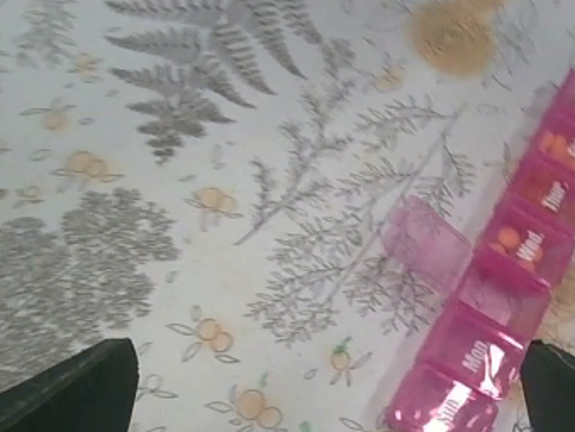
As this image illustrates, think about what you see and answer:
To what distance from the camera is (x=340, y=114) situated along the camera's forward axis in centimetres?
32.8

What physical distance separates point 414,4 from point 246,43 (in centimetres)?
9.3

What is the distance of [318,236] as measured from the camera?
0.999 ft

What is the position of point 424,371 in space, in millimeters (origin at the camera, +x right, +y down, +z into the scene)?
(56, 63, 263)

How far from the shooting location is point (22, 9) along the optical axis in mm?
333

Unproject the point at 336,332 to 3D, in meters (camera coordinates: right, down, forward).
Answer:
(0.022, 0.051, 0.289)

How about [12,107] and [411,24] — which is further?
[411,24]

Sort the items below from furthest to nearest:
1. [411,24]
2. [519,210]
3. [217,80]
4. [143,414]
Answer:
[411,24]
[217,80]
[519,210]
[143,414]

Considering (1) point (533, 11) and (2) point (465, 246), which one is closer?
(2) point (465, 246)

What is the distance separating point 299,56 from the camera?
33.8cm

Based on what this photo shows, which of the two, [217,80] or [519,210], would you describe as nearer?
[519,210]

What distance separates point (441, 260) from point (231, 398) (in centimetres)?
11.4

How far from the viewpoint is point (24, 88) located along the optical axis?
318 millimetres

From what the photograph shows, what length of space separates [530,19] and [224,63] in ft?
0.547

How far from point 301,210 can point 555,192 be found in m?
0.117

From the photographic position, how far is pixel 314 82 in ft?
1.094

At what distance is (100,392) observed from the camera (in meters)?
0.129

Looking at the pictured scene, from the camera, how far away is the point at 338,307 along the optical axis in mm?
293

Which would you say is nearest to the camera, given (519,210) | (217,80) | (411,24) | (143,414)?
(143,414)

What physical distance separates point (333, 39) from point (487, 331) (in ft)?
0.544

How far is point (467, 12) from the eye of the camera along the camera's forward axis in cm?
35.8

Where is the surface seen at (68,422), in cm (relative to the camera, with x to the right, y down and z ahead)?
(-3.7, 3.5, 11.4)

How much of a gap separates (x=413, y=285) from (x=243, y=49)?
0.465 feet
